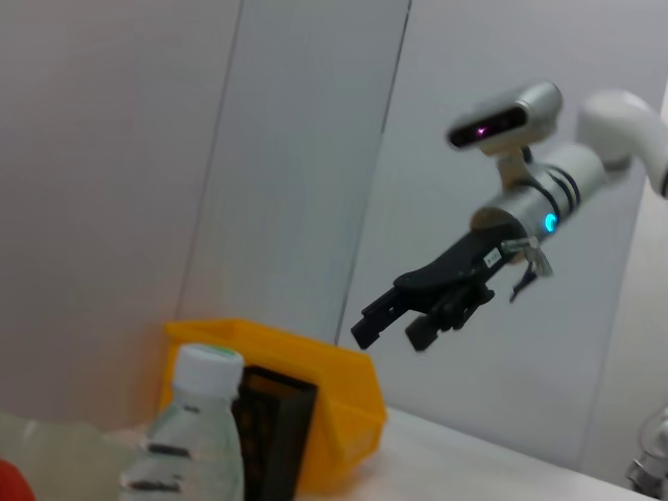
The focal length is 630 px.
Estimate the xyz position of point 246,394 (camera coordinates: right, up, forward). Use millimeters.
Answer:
(-66, -116, 527)

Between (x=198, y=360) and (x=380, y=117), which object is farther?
(x=380, y=117)

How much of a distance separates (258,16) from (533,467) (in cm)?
67.1

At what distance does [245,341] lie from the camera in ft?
2.528

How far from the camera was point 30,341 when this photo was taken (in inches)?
21.87

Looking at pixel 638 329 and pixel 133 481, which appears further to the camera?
pixel 638 329

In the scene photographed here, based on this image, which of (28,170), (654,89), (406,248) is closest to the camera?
(28,170)

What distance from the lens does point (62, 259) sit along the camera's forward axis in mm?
563

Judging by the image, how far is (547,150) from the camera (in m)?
0.963

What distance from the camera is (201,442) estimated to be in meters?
0.297

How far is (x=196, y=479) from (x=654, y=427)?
2.004 meters

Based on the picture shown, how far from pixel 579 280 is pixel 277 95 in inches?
20.01

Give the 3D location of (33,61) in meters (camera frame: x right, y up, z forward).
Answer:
(-0.229, 0.151, 0.503)

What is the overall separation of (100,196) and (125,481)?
0.345 meters

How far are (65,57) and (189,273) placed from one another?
0.271 m

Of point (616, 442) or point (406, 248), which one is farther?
point (616, 442)

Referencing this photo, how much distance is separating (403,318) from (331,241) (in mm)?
177

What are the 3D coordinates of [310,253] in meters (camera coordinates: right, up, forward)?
(-0.025, 0.001, 0.955)

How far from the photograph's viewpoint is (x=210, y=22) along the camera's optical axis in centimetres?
67.0

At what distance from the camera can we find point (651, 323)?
7.750 feet

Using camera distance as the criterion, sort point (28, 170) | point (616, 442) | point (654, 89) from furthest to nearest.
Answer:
point (616, 442)
point (654, 89)
point (28, 170)

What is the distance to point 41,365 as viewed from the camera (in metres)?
0.570

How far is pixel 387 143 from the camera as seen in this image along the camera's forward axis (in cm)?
107.7
